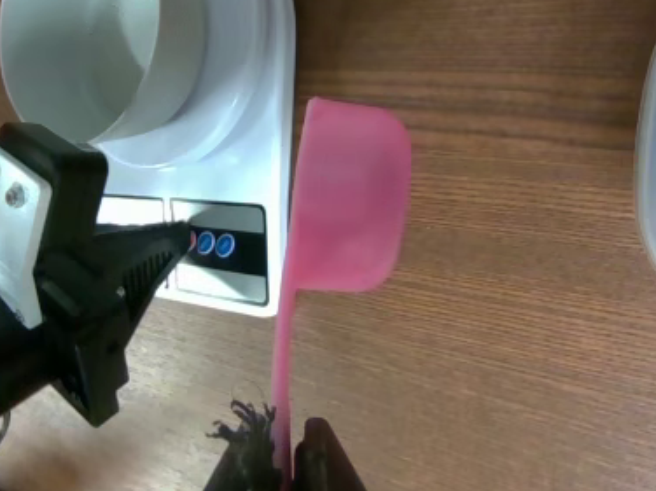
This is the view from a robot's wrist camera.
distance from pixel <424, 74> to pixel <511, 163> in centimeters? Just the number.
6
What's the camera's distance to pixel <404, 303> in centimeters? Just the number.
29
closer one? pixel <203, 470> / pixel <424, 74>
pixel <424, 74>
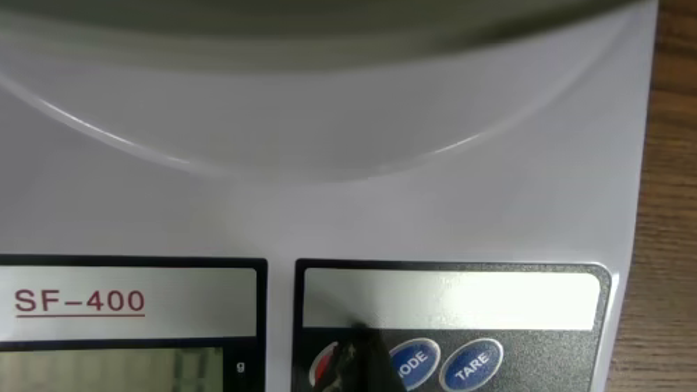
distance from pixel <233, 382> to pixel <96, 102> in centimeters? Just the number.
6
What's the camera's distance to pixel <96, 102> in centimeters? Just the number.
8
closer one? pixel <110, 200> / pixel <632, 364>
pixel <110, 200>
